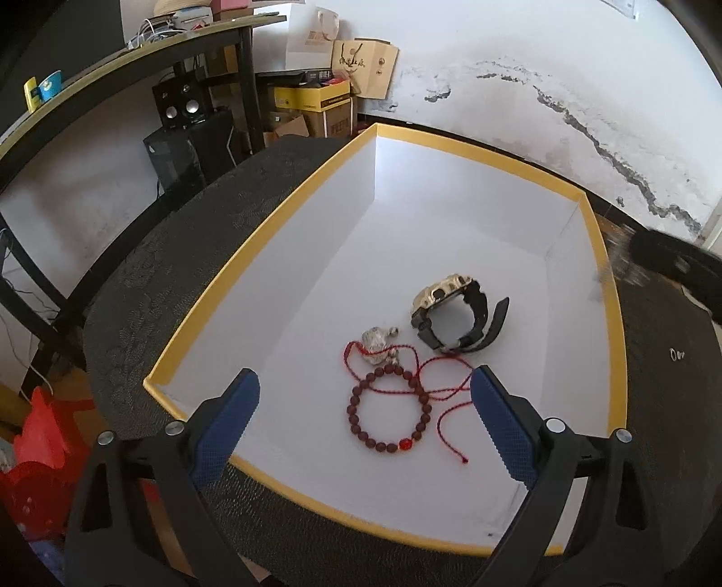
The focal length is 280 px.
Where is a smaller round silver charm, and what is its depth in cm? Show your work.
Location: (374, 339)
Edge pixels: (379, 327), (379, 364)
Size in pixels = 364 - 327 = 37 px
Real size ≈ 3.1 cm
Depth = focal length * real size / size in pixels = 280 * 3.1 / 37 = 23.5 cm
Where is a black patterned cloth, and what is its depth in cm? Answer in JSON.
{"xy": [146, 298], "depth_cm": 25.2}
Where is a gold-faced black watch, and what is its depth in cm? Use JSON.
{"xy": [437, 294], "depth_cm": 20.6}
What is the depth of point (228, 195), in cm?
35.7
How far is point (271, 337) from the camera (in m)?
0.21
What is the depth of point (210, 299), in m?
0.13
